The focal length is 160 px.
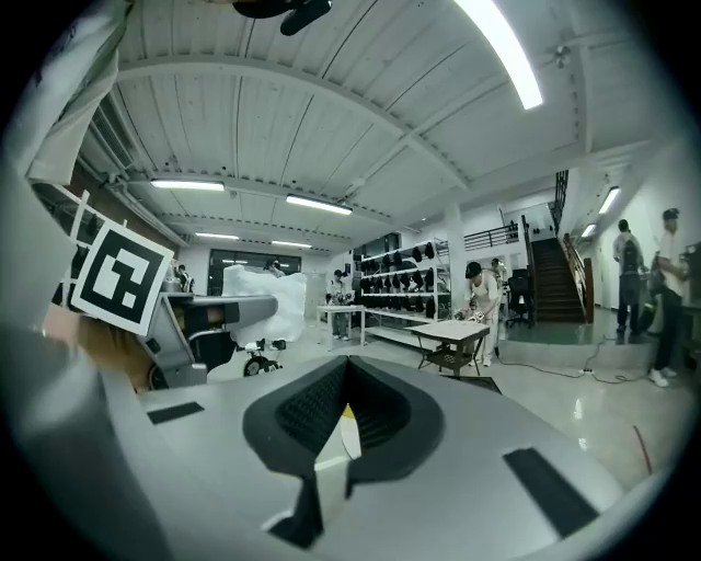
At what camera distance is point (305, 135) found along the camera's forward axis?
5.045 feet

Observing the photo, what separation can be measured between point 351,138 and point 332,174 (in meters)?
0.730

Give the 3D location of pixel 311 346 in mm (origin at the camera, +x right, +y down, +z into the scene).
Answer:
(-735, 1259, 2845)

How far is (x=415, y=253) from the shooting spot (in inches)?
100.05

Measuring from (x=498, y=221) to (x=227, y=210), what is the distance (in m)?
8.870

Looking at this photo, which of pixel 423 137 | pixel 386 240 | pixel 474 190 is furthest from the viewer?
pixel 386 240

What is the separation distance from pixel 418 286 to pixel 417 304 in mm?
282

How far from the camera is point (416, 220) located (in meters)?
3.120

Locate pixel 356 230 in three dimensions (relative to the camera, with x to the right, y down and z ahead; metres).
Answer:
(0.132, -1.339, 4.576)

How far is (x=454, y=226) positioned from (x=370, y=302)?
219.4 cm

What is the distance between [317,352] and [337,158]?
9.703 feet

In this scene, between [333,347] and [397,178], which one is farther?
[333,347]

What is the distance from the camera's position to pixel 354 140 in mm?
1652

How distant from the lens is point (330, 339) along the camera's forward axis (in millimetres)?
2660

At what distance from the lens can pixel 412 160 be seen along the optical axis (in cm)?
192.3

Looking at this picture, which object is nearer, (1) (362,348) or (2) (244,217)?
(1) (362,348)

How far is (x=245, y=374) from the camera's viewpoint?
3.997ft

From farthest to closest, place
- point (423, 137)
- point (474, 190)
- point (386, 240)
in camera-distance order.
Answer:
point (386, 240)
point (474, 190)
point (423, 137)

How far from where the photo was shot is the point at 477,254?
19.173 ft

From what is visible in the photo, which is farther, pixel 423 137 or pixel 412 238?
pixel 412 238

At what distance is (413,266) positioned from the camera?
2.824 metres

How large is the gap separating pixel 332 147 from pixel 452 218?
2.184 m

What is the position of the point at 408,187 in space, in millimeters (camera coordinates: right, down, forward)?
(964, -1547, 2559)
